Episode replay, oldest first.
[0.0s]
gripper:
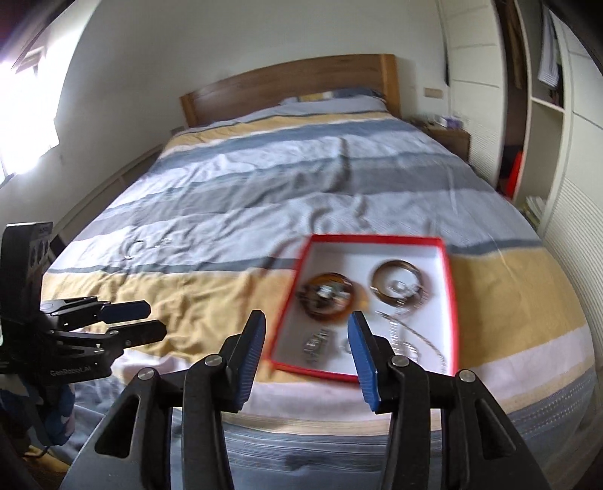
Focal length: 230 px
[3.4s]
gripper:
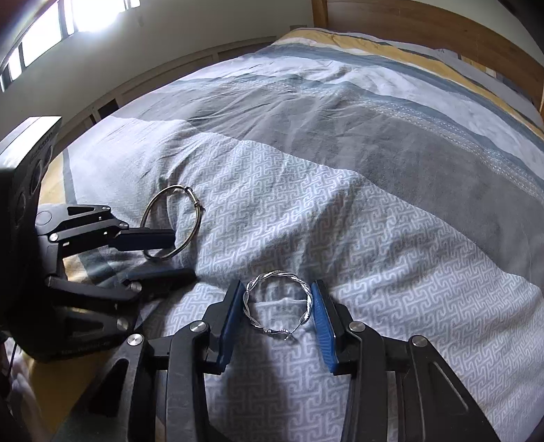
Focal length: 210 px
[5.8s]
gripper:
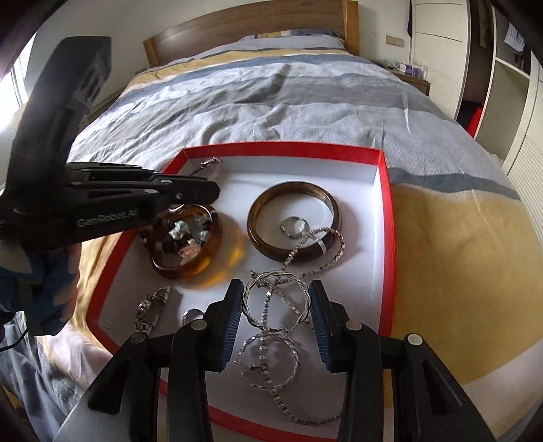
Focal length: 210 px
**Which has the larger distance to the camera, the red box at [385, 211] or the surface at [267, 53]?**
the surface at [267, 53]

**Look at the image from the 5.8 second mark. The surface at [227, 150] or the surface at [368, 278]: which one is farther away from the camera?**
the surface at [227, 150]

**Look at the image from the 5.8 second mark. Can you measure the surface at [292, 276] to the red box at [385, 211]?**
3.1 in

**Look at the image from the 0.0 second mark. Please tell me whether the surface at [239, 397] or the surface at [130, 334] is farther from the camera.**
the surface at [130, 334]

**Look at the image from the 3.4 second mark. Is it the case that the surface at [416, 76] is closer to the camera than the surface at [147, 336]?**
no

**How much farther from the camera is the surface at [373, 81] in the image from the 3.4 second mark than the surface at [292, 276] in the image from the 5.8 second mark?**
8.0 in

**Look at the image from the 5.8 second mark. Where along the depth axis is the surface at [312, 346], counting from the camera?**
4.6 in

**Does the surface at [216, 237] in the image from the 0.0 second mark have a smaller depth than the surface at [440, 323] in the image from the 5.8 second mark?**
no

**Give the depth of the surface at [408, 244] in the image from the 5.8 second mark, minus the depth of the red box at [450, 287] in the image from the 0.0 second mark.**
-4.1 in

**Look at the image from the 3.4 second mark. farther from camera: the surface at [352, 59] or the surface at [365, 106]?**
the surface at [352, 59]

